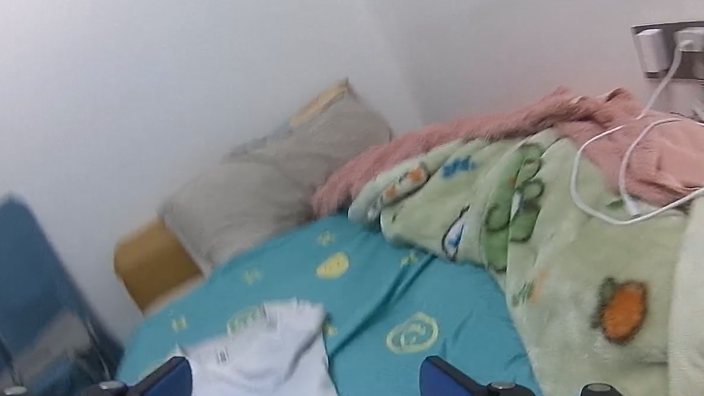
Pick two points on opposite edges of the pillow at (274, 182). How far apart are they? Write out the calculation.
True size ≈ 68.0 cm
Opposite edges: (182, 243), (378, 116)
Apparent size = √((378 − 182)² + (243 − 116)²) = 234 px
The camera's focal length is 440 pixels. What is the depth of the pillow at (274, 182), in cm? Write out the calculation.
Depth = focal length × true size / apparent size = 440 × 68.0 / 234 = 127.9 cm
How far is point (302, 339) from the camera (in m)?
0.62
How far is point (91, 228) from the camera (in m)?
1.33
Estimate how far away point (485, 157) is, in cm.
68.5
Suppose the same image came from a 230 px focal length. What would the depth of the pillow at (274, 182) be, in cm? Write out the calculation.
Depth = focal length × true size / apparent size = 230 × 68.0 / 234 = 66.8 cm
